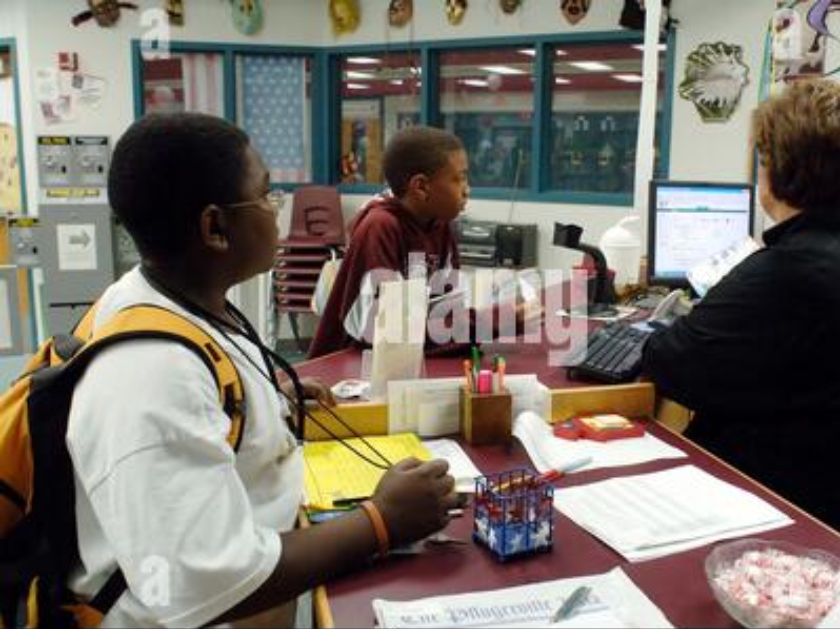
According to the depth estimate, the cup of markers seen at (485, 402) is 222 centimeters from the camera.
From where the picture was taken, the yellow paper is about 208 centimeters away.
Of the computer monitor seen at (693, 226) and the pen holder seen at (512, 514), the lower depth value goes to the pen holder.
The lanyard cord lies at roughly 189 centimeters from the camera.
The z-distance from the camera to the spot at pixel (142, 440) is 156 centimeters.
